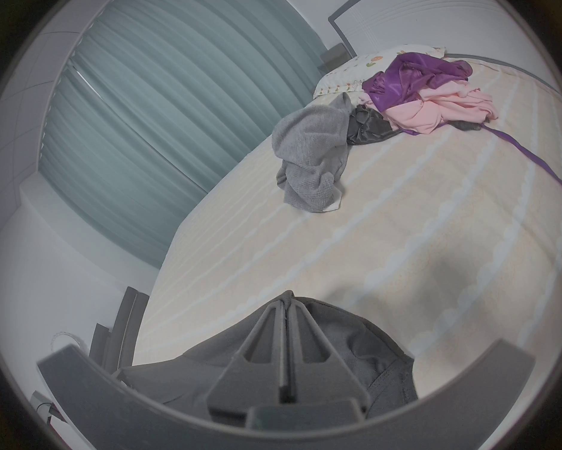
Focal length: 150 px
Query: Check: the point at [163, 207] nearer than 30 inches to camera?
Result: Nope.
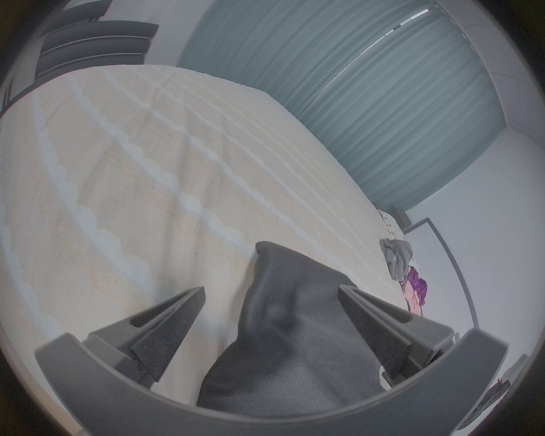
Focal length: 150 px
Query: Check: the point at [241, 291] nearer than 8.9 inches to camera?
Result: Yep.
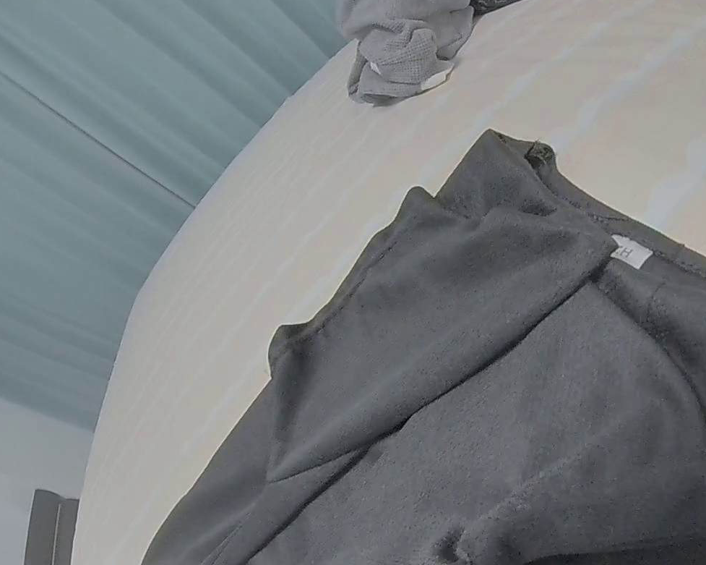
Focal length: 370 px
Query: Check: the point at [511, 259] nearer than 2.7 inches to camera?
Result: Nope.
